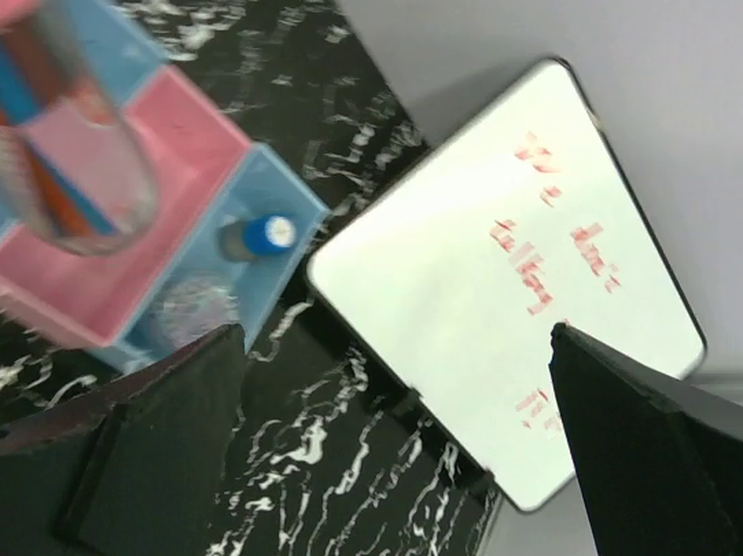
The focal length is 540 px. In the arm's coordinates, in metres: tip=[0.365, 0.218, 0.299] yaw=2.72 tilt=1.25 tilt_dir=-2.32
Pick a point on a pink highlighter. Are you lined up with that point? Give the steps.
Pink highlighter: at (72, 168)
Where the gripper would land if lowered straight down: (88, 378)
Error right in the picture ≈ -0.069 m
Error up in the picture ≈ 0.054 m
Picture right, in the arm's axes = (cos(yaw), sin(yaw)) = (cos(2.72), sin(2.72)) = (-0.912, 0.409)
Picture up, in the arm's axes = (-sin(yaw), cos(yaw)) = (-0.409, -0.912)
Move = error right * picture right + error up * picture up = -0.069 * (-0.912, 0.409) + 0.054 * (-0.409, -0.912) = (0.041, -0.077) m
Goal = tip + move = (0.365, 0.218) + (0.041, -0.077) = (0.406, 0.141) m
Distance to move = sqrt(0.041^2 + (-0.077)^2) = 0.087 m
Lined up (within 0.02 m)? 0.087 >= 0.02, so no
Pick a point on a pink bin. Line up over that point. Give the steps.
Pink bin: at (81, 301)
Where the gripper would land if lowered straight down: (88, 378)
Error right in the picture ≈ -0.011 m
Error up in the picture ≈ 0.050 m
Picture right, in the arm's axes = (cos(yaw), sin(yaw)) = (cos(2.72), sin(2.72)) = (-0.912, 0.409)
Picture up, in the arm's axes = (-sin(yaw), cos(yaw)) = (-0.409, -0.912)
Move = error right * picture right + error up * picture up = -0.011 * (-0.912, 0.409) + 0.050 * (-0.409, -0.912) = (-0.010, -0.050) m
Goal = tip + move = (0.365, 0.218) + (-0.010, -0.050) = (0.355, 0.168) m
Distance to move = sqrt((-0.010)^2 + (-0.050)^2) = 0.051 m
Lined up before moving (within 0.02 m)? 0.051 >= 0.02, so no
